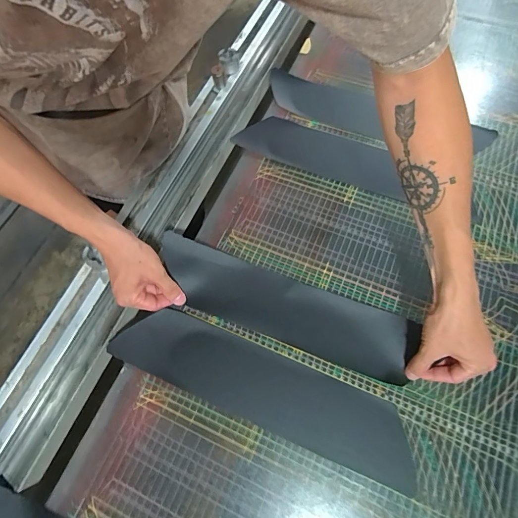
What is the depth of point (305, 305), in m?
0.464
